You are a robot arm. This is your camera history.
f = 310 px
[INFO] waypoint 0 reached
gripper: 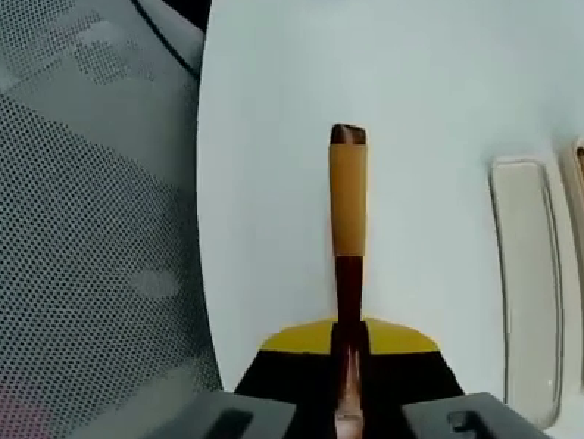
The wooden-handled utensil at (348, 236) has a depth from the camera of thirteen centimetres.
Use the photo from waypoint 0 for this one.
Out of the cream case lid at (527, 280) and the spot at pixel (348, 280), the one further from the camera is the cream case lid at (527, 280).
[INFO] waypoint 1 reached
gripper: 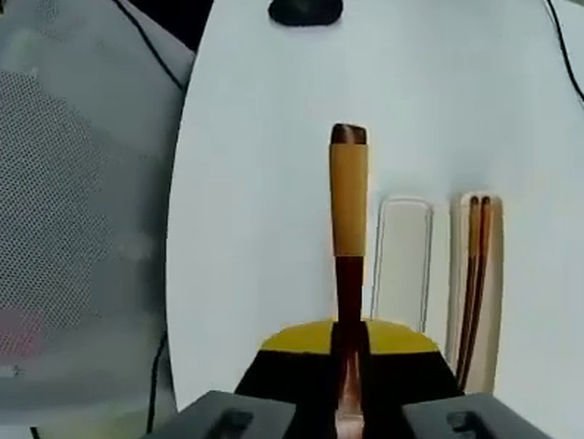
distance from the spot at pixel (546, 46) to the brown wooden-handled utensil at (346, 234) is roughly forty-nine centimetres
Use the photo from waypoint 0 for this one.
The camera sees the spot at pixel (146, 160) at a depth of twenty-six centimetres.
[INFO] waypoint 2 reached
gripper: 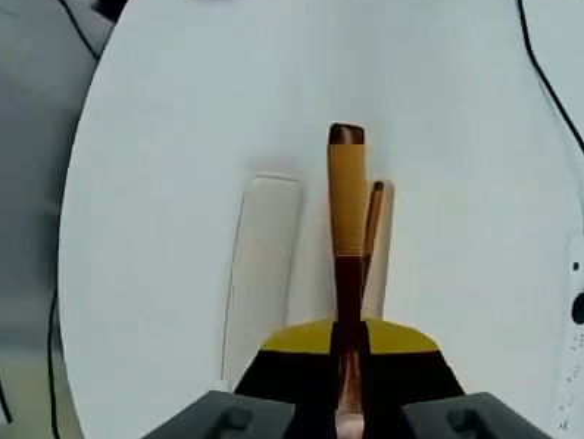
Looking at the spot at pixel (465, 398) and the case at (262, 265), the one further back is the case at (262, 265).
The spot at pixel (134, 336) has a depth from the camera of twenty-seven centimetres.
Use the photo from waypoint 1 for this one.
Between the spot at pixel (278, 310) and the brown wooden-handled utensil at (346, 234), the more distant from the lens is the spot at pixel (278, 310).
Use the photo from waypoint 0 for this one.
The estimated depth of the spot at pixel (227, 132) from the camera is twenty-six centimetres.
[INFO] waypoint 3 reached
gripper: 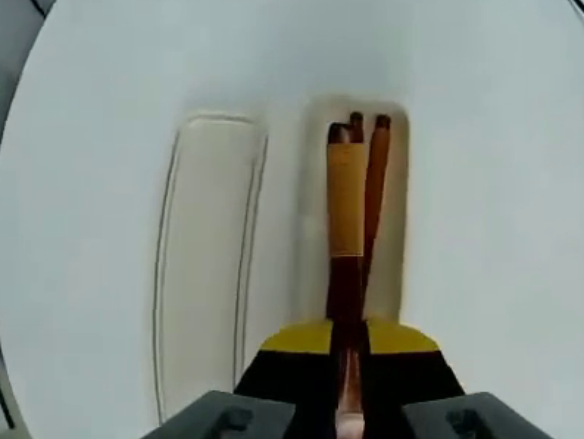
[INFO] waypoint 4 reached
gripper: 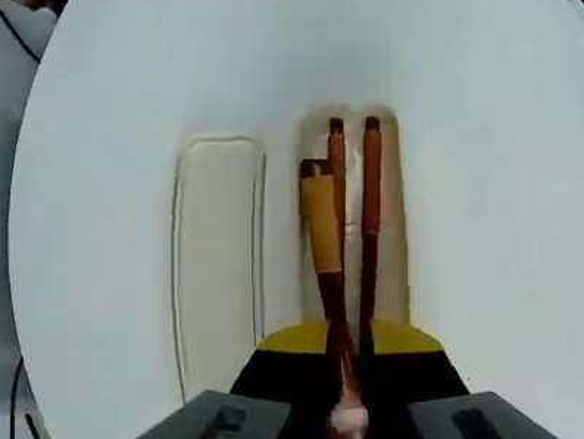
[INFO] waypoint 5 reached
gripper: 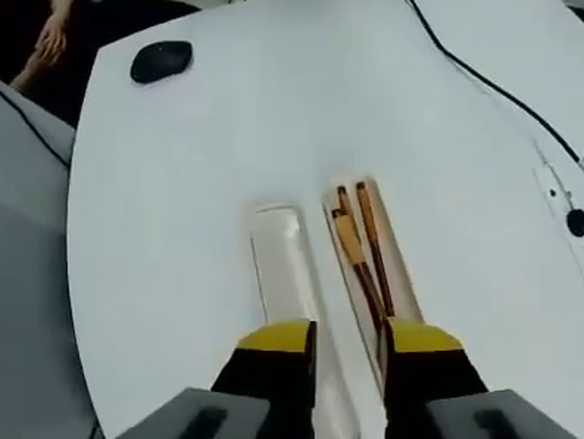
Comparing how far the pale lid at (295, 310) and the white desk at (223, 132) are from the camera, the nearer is the pale lid.
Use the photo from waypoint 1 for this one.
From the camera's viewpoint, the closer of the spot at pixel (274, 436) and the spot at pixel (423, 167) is the spot at pixel (274, 436).
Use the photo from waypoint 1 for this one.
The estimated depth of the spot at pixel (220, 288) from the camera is thirty-two centimetres.
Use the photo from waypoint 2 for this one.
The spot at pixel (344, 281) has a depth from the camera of twelve centimetres.
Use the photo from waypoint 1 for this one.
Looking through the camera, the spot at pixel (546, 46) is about thirty centimetres away.
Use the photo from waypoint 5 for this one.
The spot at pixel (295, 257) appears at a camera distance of twenty-nine centimetres.
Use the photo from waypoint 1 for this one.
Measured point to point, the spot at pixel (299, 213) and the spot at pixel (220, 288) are twelve centimetres apart.
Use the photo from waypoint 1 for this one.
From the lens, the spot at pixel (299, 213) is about thirty-two centimetres away.
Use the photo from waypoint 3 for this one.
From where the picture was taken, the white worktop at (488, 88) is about fifteen centimetres away.
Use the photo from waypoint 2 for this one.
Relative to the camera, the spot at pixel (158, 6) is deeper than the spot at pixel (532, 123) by six centimetres.
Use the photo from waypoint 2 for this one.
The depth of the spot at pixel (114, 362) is twenty-seven centimetres.
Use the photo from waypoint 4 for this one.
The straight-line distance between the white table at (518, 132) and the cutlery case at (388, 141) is eight centimetres.
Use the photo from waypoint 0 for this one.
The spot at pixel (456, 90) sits twenty-two centimetres from the camera.
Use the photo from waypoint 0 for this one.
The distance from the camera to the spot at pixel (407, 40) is twenty-four centimetres.
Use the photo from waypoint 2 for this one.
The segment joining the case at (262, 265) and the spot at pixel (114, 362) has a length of twenty-one centimetres.
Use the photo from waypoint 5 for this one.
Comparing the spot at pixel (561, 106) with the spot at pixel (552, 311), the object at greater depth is the spot at pixel (561, 106).
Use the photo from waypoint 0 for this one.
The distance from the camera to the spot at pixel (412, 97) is twenty-three centimetres.
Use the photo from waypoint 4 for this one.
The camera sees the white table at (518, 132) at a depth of fifteen centimetres.
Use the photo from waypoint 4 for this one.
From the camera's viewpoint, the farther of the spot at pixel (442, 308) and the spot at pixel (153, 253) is the spot at pixel (153, 253).
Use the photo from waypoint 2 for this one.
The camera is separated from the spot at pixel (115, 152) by twenty-nine centimetres.
